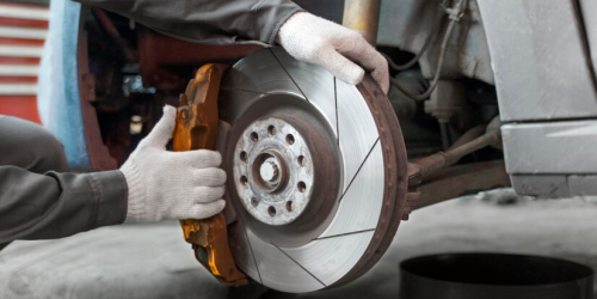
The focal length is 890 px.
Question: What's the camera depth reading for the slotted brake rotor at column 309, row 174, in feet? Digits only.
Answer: 4.1

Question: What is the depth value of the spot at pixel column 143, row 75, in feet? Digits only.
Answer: 6.1

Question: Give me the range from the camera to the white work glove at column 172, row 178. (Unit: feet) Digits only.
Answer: 4.2

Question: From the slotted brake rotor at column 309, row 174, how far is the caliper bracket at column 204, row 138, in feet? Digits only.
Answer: 0.6

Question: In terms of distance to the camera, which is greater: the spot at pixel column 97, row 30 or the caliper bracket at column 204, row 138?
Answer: spot at pixel column 97, row 30

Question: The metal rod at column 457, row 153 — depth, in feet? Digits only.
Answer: 4.7

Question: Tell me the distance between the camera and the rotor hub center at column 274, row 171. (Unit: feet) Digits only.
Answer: 4.2

